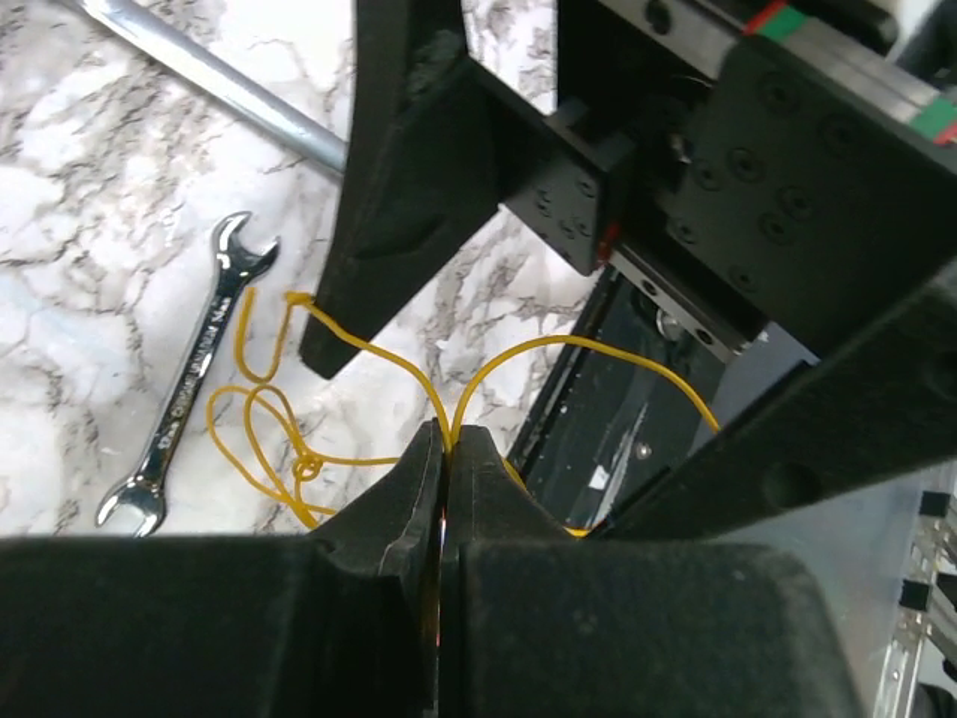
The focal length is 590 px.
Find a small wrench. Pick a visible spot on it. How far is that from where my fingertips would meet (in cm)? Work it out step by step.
Where the fingertips would meet: pixel (457, 440), depth ≈ 14.9 cm
Small wrench: pixel (237, 265), depth ≈ 26.8 cm
Ahead = object depth − fingertip depth = 26.8 − 14.9 = 11.9 cm
Right of the fingertips ≈ -10.6 cm
Down from the fingertips ≈ -6.5 cm
Distance = √(ahead² + right² + down²) = √(11.9² + (-10.6)² + (-6.5)²) = 17.2 cm
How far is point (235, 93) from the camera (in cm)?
26.8
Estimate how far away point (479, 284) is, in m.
0.346
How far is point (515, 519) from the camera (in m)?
0.085
